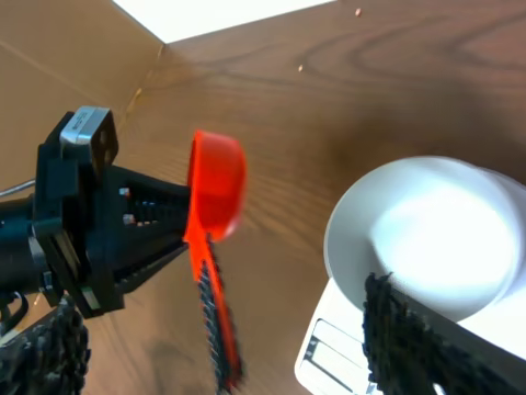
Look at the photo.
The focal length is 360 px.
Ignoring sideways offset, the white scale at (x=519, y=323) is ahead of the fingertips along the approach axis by 93 millimetres.
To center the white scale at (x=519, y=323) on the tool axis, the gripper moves 188 millimetres to the right and 89 millimetres down.
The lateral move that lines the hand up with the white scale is 188 millimetres to the right.
